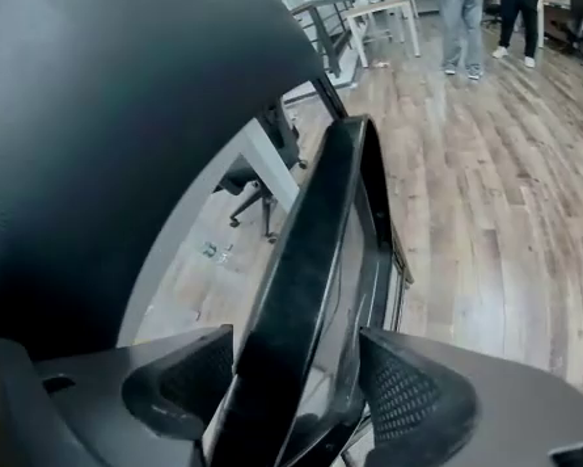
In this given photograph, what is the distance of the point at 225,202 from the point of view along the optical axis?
1642 millimetres

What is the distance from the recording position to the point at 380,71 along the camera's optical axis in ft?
5.918

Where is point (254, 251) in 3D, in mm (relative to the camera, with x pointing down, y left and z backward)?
(110, 226, -1204)

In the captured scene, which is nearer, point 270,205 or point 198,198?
point 198,198

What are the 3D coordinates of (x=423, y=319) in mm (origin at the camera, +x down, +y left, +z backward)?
(319, -487, -619)

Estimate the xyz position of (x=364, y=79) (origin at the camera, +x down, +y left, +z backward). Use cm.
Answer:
(-175.0, -83.6, -182.9)

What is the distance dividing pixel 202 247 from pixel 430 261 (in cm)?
119.4

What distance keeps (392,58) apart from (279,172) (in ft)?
9.616

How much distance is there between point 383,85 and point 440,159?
1.258 meters

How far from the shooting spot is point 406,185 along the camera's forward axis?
0.933m

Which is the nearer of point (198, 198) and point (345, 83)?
point (198, 198)

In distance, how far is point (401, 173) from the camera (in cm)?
98.4

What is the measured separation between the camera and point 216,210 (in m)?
1.643

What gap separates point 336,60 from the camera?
5.857ft

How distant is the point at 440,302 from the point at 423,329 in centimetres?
12.2

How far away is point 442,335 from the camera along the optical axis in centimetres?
56.1

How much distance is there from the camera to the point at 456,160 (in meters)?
0.861

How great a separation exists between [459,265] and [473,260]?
0.069 meters

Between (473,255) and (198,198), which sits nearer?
(198,198)

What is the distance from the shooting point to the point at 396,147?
1.100 metres

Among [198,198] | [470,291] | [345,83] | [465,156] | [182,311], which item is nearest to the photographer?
[198,198]

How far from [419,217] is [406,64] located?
2.193m

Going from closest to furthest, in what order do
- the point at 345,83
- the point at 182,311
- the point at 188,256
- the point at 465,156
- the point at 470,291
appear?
the point at 470,291 < the point at 465,156 < the point at 182,311 < the point at 188,256 < the point at 345,83
